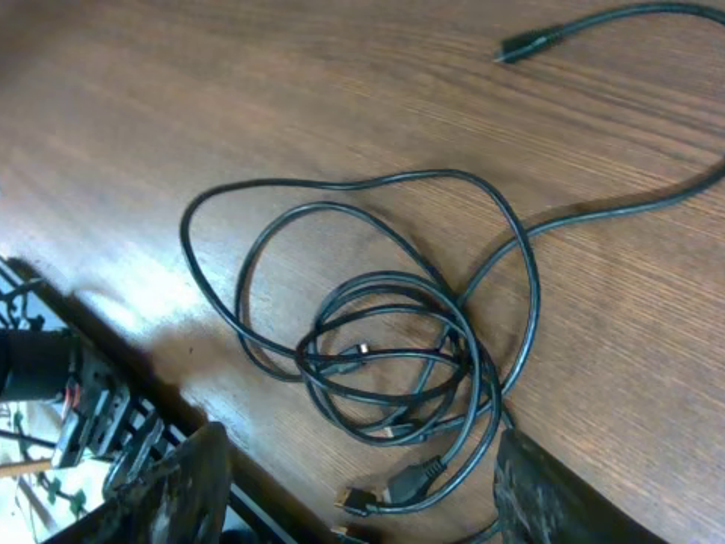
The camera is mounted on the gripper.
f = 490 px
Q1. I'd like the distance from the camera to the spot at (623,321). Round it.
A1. 28 cm.

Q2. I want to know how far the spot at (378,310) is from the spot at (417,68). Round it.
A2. 19 cm.

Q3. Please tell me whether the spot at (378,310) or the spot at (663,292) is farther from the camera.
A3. The spot at (378,310).

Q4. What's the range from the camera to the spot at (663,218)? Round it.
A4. 28 cm.

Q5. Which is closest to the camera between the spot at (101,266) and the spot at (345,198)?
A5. The spot at (345,198).

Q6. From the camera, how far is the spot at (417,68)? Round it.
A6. 37 cm.

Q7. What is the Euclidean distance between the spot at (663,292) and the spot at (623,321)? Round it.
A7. 3 cm.

